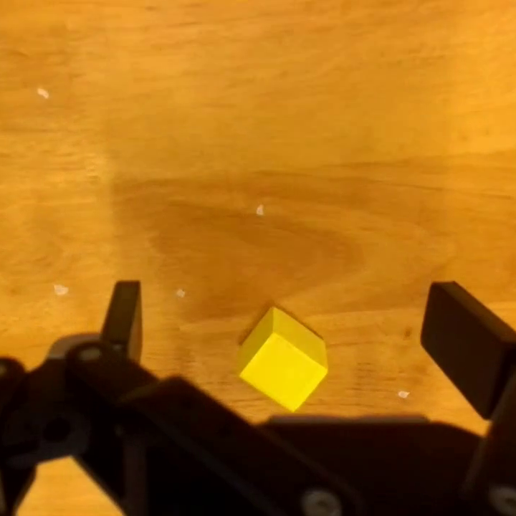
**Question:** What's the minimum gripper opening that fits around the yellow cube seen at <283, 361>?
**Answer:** Approx. 1.6 inches.

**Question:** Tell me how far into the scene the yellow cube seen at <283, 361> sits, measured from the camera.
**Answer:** Approx. 9.7 inches.

